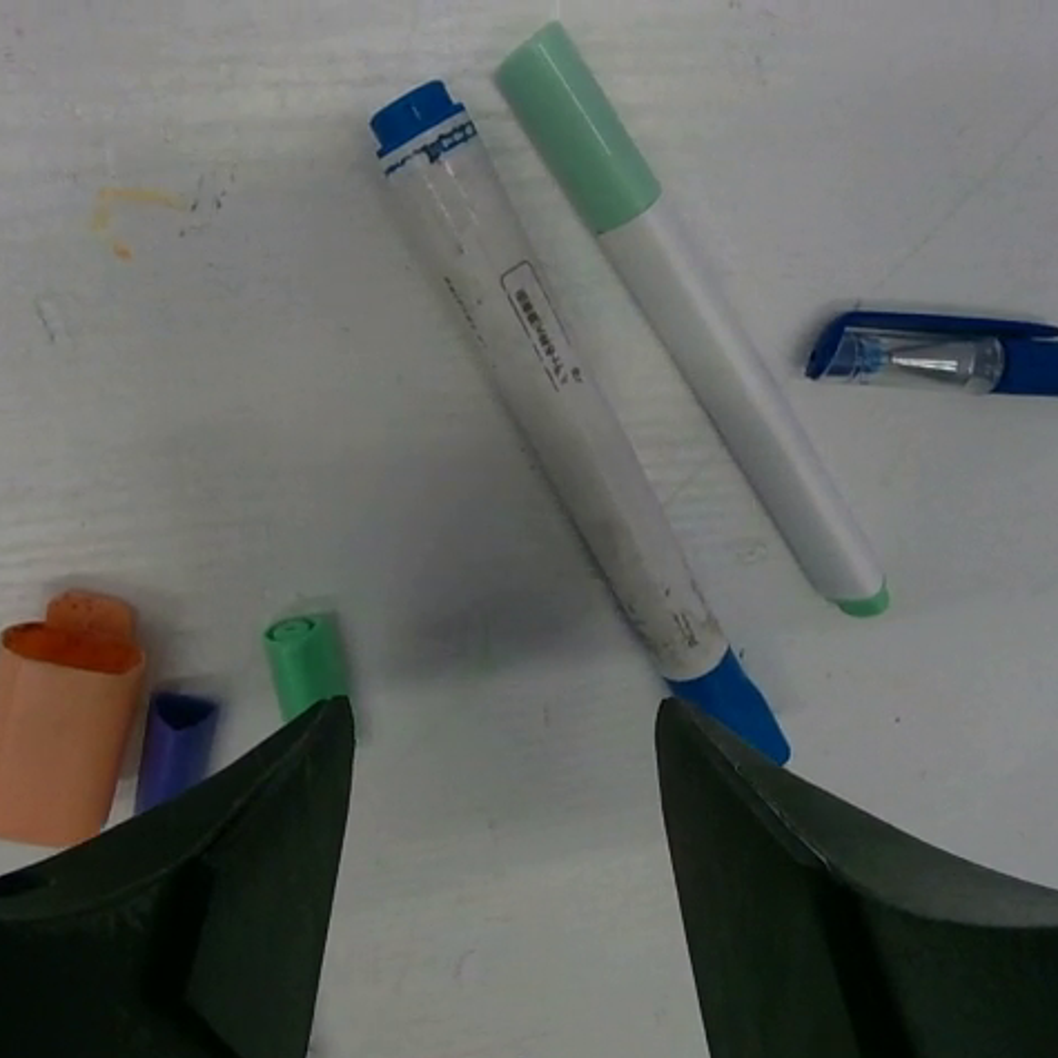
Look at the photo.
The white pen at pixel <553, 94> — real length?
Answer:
12.0cm
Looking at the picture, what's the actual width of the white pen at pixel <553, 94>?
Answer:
1.2cm
